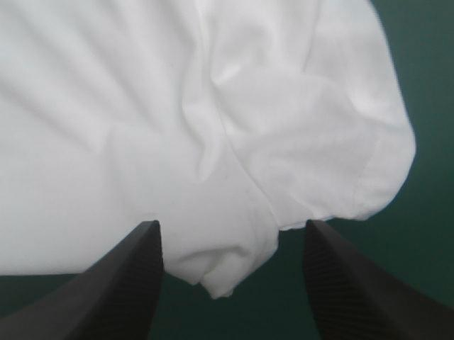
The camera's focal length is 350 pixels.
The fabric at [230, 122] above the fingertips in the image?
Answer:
yes
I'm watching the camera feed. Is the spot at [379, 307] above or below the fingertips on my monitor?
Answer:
below
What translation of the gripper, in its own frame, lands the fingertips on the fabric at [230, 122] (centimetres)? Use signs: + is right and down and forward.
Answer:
(0.1, -1.7, 9.7)
